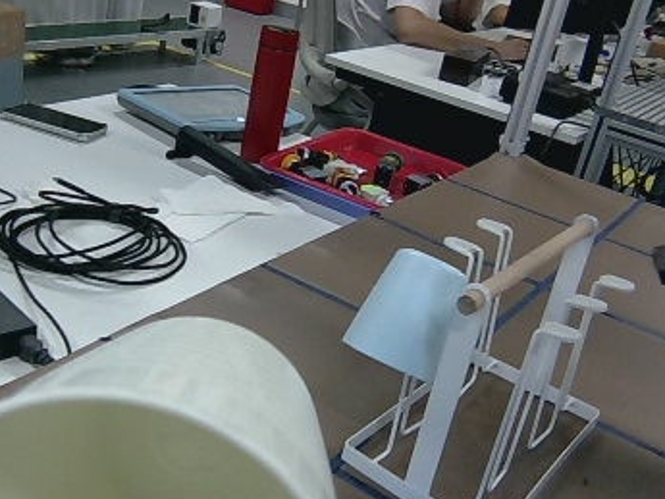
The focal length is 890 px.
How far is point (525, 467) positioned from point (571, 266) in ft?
0.57

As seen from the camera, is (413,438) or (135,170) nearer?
(413,438)

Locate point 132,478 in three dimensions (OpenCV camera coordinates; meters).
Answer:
(-0.047, 0.054, 0.208)

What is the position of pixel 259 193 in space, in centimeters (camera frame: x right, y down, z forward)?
(-11.1, -8.5, 134.6)

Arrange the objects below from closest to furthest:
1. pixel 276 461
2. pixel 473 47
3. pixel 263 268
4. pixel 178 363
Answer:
pixel 276 461 < pixel 178 363 < pixel 263 268 < pixel 473 47

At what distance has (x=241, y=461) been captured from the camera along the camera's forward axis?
0.21m

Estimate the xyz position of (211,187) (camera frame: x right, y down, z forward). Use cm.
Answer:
(-18.2, -9.2, 133.0)

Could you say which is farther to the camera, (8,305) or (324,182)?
(324,182)

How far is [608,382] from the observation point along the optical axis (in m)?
0.89

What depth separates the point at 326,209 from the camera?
1.33 m

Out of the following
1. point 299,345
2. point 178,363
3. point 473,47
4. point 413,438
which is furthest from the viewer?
point 473,47

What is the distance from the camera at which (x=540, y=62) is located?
1427 millimetres

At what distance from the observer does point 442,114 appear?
2.21 meters

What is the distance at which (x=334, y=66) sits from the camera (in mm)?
2367

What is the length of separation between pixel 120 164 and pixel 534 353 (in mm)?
809

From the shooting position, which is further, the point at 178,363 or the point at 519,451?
the point at 519,451

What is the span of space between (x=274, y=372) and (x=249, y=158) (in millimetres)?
1300

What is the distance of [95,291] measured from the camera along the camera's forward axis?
0.99 m

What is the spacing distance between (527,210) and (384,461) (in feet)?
2.23

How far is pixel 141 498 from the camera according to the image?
0.684ft

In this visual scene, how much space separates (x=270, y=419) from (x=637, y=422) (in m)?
0.75

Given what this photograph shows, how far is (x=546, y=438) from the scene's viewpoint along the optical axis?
2.548 feet

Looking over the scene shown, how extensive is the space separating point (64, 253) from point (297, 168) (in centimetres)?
46.9
